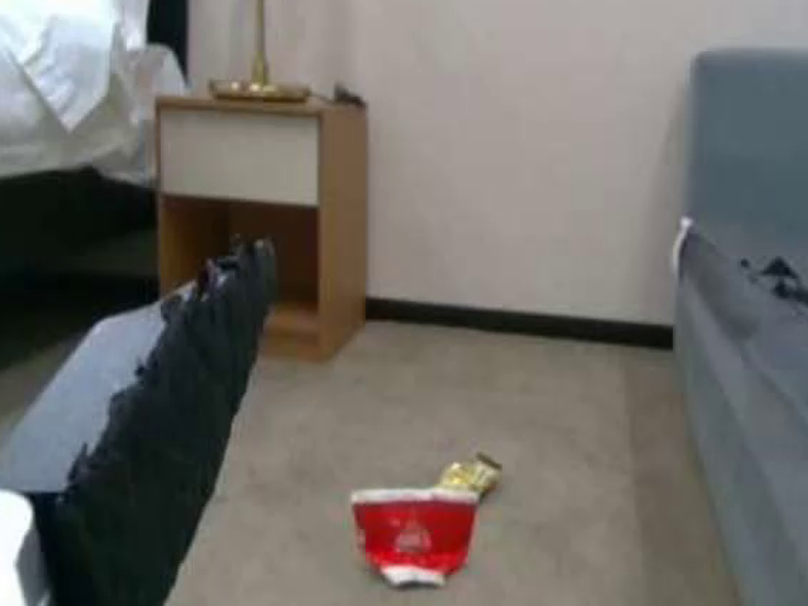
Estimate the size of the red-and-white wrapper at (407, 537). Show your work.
Real span: about 15.1 cm
Endpoints: (357, 537), (470, 537)
Span in pixels = 470 - 357 = 113 px
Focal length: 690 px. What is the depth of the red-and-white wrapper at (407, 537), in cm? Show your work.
Depth = focal length * real span / span in pixels = 690 * 15.1 / 113 = 92.2 cm
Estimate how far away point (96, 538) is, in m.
0.069
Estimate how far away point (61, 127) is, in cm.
127.8
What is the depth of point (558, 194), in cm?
180.8
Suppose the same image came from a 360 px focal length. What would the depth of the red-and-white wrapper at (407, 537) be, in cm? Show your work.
Depth = focal length * real span / span in pixels = 360 * 15.1 / 113 = 48.1 cm
